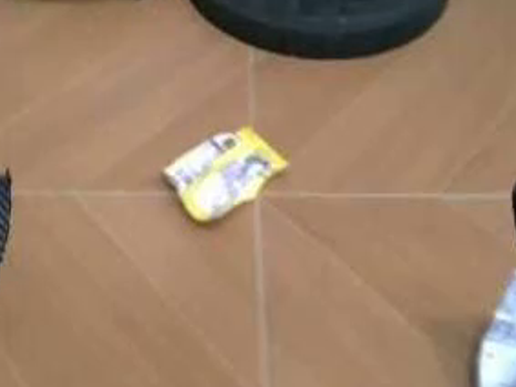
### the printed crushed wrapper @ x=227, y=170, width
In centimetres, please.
8.2

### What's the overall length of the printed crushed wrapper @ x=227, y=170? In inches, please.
4.6

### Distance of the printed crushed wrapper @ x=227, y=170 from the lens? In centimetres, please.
66.5

